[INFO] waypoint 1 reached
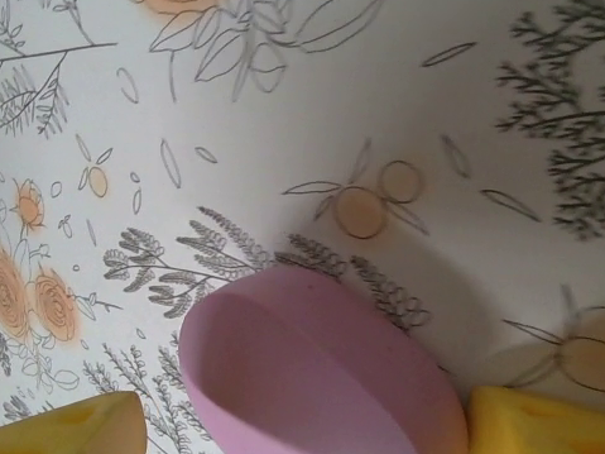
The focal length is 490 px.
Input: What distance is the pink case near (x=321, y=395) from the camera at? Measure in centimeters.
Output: About 8.2 cm.
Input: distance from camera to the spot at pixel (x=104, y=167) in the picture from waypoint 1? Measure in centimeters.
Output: About 14.5 cm.
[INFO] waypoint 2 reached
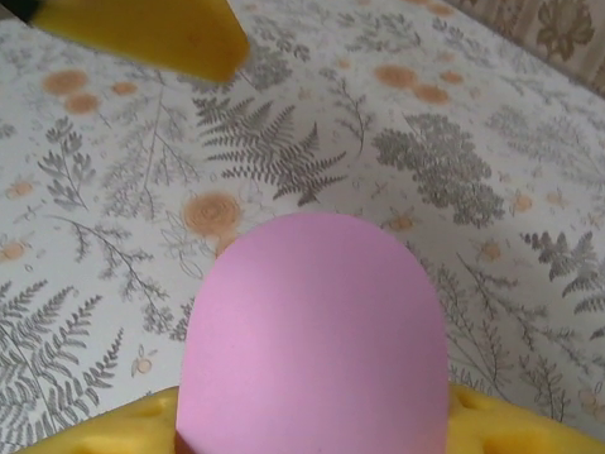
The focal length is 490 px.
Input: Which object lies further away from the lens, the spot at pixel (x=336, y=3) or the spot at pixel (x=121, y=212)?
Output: The spot at pixel (x=336, y=3).
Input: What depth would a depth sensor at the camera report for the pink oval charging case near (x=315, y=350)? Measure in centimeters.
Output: About 7.0 cm.
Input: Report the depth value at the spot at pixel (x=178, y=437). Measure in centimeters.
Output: About 7.2 cm.
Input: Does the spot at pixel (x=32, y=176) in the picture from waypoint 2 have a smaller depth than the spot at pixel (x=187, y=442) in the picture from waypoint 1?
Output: No.
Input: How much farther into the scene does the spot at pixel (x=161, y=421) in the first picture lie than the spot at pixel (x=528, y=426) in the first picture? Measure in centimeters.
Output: About 8.7 cm.
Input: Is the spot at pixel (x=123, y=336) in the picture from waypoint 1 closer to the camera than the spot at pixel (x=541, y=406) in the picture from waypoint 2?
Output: Yes.
